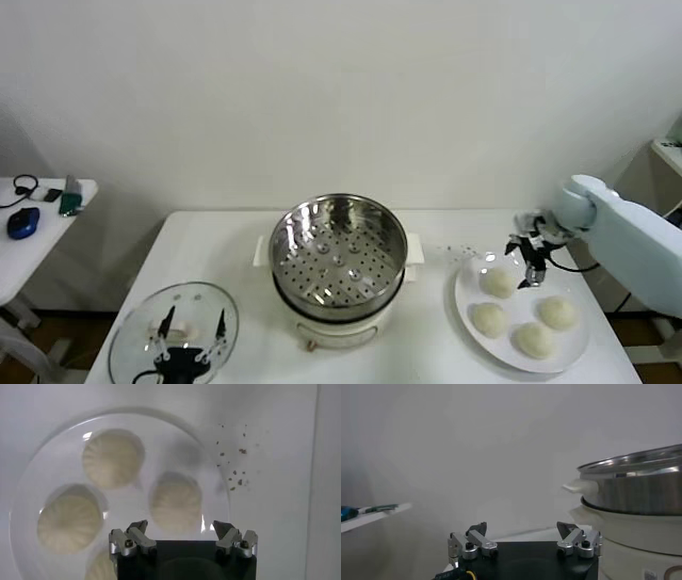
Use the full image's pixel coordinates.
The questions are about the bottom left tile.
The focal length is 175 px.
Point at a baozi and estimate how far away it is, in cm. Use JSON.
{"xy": [175, 504], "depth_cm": 29.5}
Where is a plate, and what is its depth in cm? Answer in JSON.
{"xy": [48, 469], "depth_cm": 25.0}
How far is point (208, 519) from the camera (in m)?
0.301
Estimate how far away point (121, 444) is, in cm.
24.6
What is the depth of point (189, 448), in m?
0.279
